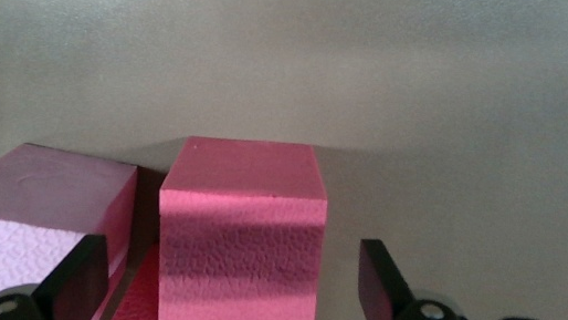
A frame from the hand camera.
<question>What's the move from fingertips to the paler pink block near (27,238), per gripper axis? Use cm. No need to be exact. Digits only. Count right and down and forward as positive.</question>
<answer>(-7, -1, -1)</answer>
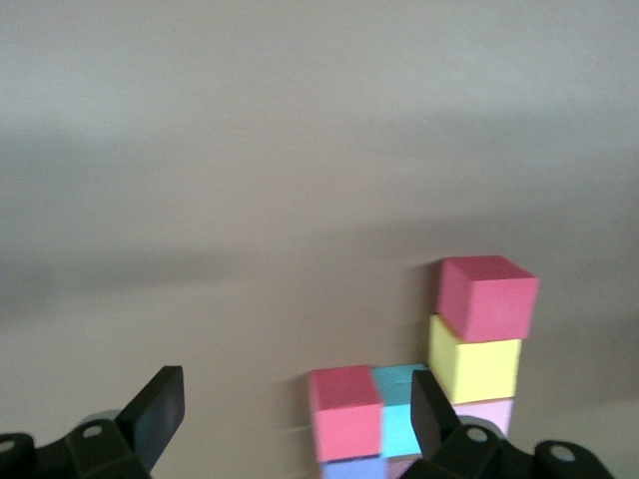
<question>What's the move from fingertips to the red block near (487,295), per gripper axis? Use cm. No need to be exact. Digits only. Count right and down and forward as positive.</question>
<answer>(15, 0, 16)</answer>
